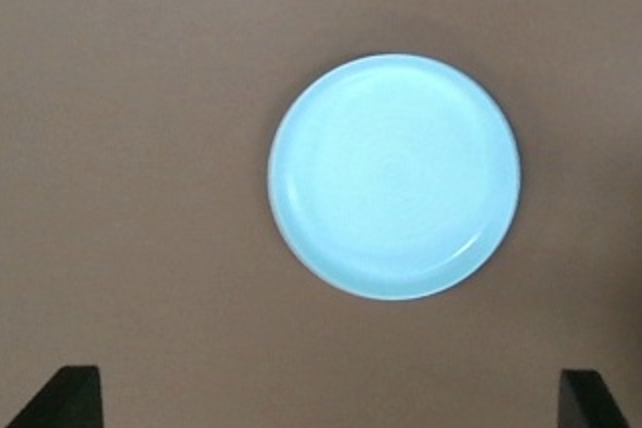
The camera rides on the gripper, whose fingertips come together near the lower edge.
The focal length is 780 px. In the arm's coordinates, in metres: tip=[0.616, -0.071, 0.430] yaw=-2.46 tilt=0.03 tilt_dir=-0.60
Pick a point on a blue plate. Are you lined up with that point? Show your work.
Blue plate: at (397, 153)
Spot straight below the gripper: (370, 168)
Gap right in the image ≈ 0.020 m
Gap up in the image ≈ 0.011 m
Image right, in the arm's axes = (cos(yaw), sin(yaw)) = (cos(-2.46), sin(-2.46)) = (-0.777, -0.630)
Image up, in the arm's axes = (-sin(yaw), cos(yaw)) = (0.630, -0.777)
Move = gap right × image right + gap up × image up = 0.020 × (-0.777, -0.630) + 0.011 × (0.630, -0.777) = (-0.009, -0.021) m
New position = tip + move = (0.616, -0.071) + (-0.009, -0.021) = (0.607, -0.092) m
Distance to move = √((-0.009)² + (-0.021)²) = 0.023 m
Lined up (within 0.02 m)? 0.023 ≥ 0.02, so no
